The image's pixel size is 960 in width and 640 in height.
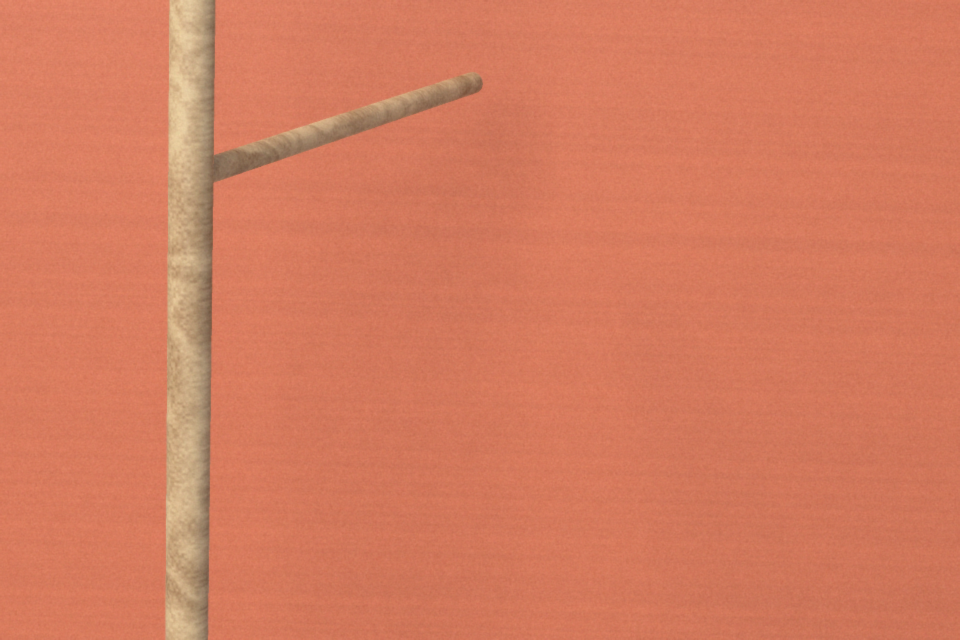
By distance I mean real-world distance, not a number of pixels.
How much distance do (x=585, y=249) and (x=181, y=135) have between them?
0.26 metres

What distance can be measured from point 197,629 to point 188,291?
94 mm

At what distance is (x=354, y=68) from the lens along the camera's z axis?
79.6 centimetres

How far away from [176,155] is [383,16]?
0.722 ft

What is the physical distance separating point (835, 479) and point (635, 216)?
124mm

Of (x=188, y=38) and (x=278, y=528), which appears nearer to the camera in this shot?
(x=188, y=38)

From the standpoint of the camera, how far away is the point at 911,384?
833 millimetres

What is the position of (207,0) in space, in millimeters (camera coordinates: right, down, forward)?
(-68, -80, 575)

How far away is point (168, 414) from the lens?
1.987ft

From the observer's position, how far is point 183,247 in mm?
590

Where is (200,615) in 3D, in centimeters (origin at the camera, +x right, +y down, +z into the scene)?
(-7.5, 7.9, 62.0)

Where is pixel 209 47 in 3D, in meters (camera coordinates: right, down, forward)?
(-0.068, -0.068, 0.579)

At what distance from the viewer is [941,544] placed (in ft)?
2.79

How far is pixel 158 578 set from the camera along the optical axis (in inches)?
33.27

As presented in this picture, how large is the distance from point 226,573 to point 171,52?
0.31m

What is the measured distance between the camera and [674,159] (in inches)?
31.80

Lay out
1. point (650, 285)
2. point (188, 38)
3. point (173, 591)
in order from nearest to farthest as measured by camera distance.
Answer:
point (188, 38)
point (173, 591)
point (650, 285)

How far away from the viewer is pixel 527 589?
2.790 ft

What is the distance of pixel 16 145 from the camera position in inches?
31.49

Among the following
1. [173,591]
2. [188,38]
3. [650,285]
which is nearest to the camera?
[188,38]

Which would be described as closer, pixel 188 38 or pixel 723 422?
pixel 188 38
